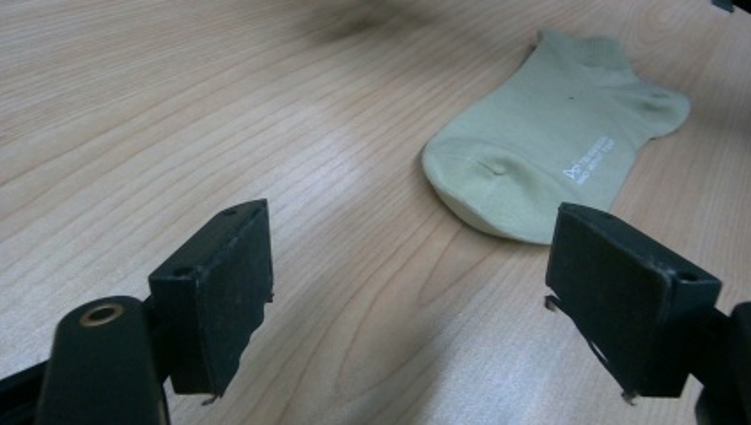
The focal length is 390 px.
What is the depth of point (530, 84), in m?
0.21
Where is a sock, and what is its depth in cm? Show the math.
Position in the image: (535, 151)
Endpoints: (502, 87), (613, 198)
Span in the image = √((613 - 502)² + (198 - 87)²) = 157 px
Physical span ≈ 7.9 cm
Distance from the camera = focal length × physical span / span in the image = 390 × 7.9 / 157 = 19.6 cm
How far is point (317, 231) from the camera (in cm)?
13.4
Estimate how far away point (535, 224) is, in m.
0.16
